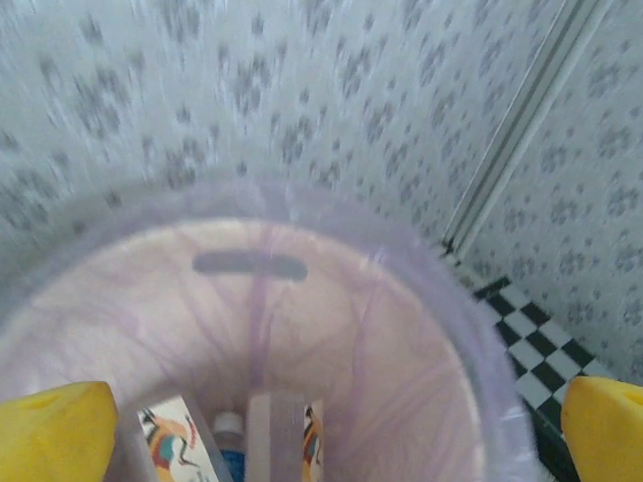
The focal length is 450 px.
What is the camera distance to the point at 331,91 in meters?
0.42

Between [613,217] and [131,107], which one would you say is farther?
[613,217]

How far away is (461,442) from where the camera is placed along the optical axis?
25.6 cm

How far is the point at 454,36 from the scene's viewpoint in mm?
485

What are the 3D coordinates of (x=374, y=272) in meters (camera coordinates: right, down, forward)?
(0.038, 0.022, 0.317)

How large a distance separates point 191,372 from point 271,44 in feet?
0.98

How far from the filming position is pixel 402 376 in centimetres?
32.1

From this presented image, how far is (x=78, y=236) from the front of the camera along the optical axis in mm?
356

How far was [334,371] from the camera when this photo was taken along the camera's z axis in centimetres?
38.3

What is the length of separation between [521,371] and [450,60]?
0.42 meters

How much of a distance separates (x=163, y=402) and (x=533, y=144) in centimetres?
64.1

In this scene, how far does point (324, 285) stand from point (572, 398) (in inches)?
10.42

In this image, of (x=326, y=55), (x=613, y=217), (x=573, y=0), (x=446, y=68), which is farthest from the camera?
(x=613, y=217)

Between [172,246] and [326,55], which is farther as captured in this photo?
[326,55]

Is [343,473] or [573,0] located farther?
[573,0]

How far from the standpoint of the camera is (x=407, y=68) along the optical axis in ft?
1.55

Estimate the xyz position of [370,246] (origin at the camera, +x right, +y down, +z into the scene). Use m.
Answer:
(0.034, 0.004, 0.318)

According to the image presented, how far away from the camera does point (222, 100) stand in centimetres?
35.7

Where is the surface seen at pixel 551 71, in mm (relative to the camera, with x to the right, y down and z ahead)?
(331, -244, 633)

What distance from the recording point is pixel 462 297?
29.3 cm

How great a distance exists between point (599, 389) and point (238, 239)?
11.03 inches

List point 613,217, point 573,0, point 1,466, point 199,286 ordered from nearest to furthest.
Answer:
point 1,466 < point 199,286 < point 573,0 < point 613,217

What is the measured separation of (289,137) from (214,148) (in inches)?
3.13
